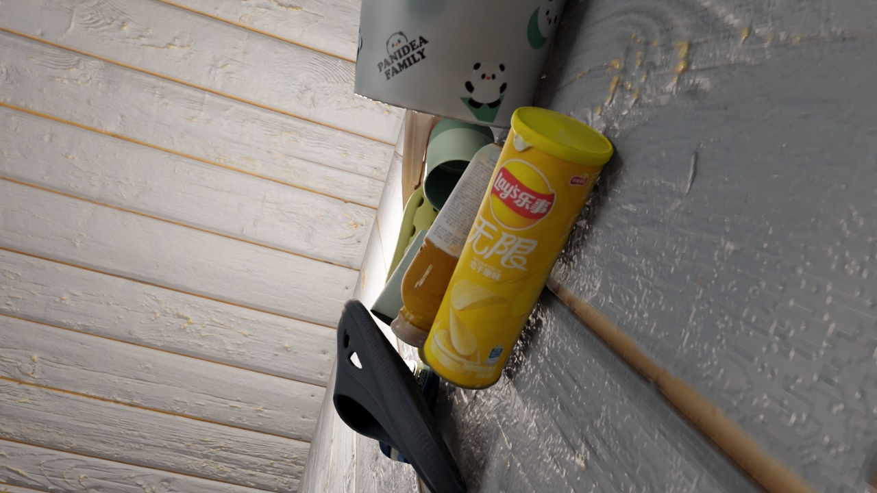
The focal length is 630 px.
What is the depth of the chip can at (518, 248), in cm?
46.9
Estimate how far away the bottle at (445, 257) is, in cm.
55.2
